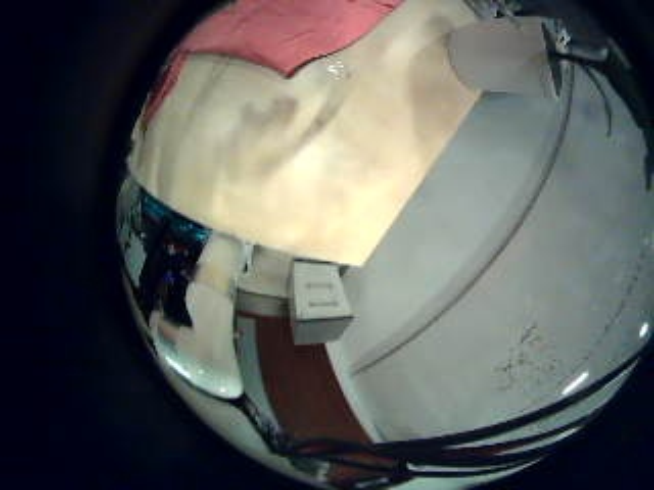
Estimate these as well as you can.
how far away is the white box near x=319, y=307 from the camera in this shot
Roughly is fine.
0.86 m
